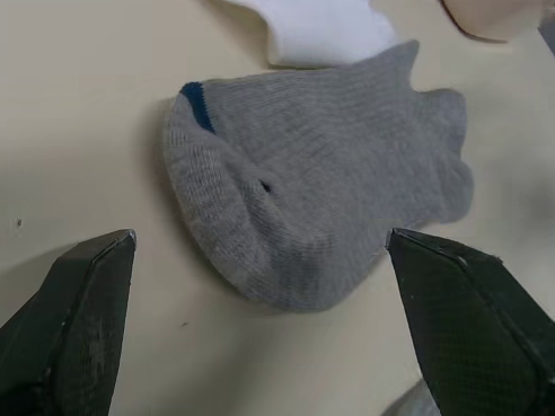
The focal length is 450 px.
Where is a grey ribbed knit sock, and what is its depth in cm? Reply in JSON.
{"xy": [294, 166], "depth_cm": 14.1}
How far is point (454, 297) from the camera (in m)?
0.075
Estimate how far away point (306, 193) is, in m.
0.138
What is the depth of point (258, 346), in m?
0.123
